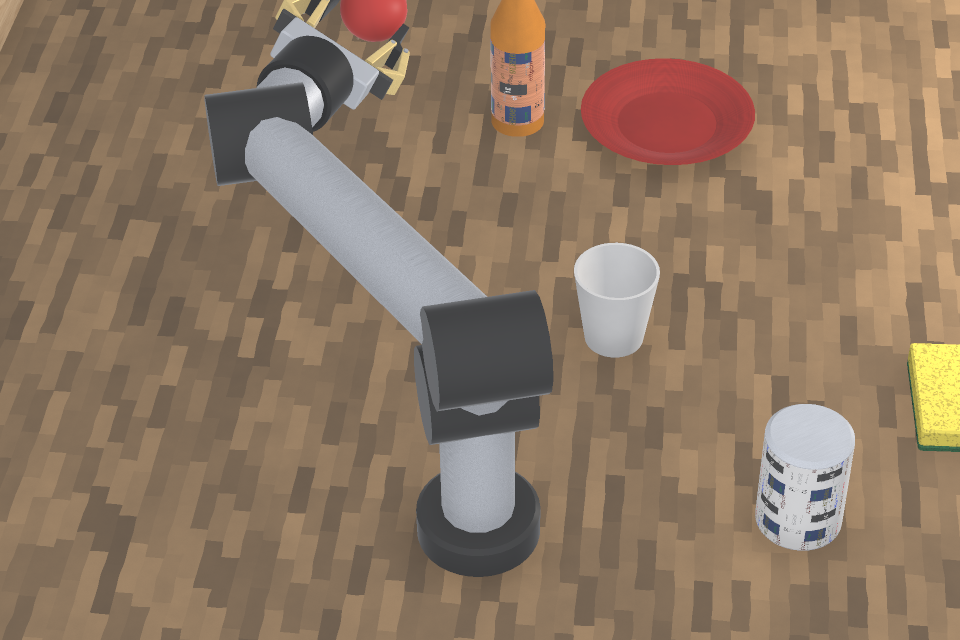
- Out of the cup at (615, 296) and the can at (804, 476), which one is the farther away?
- The cup.
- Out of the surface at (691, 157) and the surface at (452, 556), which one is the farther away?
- The surface at (691, 157).
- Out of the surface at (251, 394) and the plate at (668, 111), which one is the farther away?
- The plate at (668, 111).
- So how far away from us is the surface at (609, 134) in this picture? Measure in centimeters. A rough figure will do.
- 216 cm.
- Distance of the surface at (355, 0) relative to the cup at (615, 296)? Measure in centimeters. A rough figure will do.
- 38 cm.
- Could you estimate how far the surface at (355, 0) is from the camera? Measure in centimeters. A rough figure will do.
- 200 cm.
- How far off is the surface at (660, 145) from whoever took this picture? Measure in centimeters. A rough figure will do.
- 216 cm.
